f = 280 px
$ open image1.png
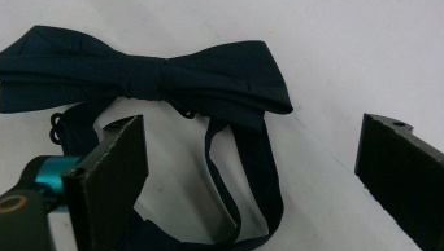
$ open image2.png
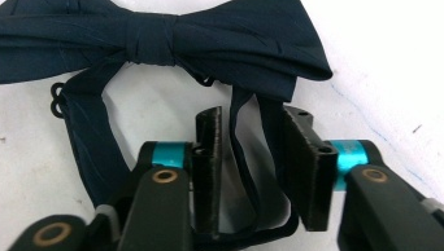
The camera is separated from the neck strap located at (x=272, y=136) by 9.3 cm.
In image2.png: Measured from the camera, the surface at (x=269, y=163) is 11.2 cm away.
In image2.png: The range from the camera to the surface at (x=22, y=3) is 10.2 cm.
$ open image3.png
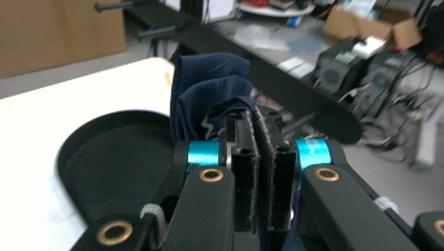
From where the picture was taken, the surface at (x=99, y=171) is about 33.4 cm away.
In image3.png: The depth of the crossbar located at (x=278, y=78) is 17.0 cm.
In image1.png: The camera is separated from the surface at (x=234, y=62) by 12.2 cm.
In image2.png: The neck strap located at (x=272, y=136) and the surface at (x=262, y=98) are 1.4 cm apart.
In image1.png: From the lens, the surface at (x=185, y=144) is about 12.9 cm away.
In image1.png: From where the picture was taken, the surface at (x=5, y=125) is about 13.0 cm away.
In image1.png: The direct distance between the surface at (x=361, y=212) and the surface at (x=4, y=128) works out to 16.5 cm.
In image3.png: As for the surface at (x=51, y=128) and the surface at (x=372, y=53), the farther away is the surface at (x=372, y=53).
